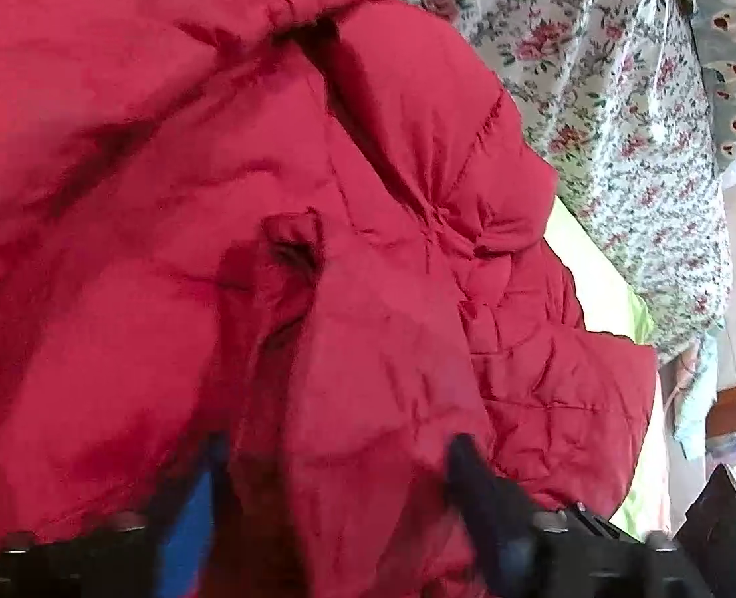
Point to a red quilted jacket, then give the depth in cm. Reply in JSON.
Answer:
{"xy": [159, 164], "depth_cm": 12.0}

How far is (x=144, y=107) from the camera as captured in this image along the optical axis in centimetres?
8.7

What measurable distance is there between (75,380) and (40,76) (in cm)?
8.1

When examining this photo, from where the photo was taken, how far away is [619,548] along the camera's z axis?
0.068m

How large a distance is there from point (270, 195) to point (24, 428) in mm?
118

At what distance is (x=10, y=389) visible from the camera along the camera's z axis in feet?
0.250

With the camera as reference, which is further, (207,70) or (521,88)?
(521,88)

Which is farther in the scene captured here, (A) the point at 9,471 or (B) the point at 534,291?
(B) the point at 534,291

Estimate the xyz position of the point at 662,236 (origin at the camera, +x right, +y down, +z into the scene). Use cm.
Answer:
(56.7, -13.2, 63.6)

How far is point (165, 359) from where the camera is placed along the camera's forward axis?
0.110 metres

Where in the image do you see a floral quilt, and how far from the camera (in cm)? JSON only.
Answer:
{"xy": [591, 31], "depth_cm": 26.9}

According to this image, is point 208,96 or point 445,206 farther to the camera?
point 445,206

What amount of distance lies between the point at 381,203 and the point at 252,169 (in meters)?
0.082

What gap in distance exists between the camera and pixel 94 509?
0.274 ft

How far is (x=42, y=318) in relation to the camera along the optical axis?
0.284 feet

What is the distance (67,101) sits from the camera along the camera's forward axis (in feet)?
0.220

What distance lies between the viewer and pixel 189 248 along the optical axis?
0.412 feet

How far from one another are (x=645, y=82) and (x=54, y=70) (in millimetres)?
502

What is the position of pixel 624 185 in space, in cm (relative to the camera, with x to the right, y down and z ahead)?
(37.8, -17.2, 50.4)
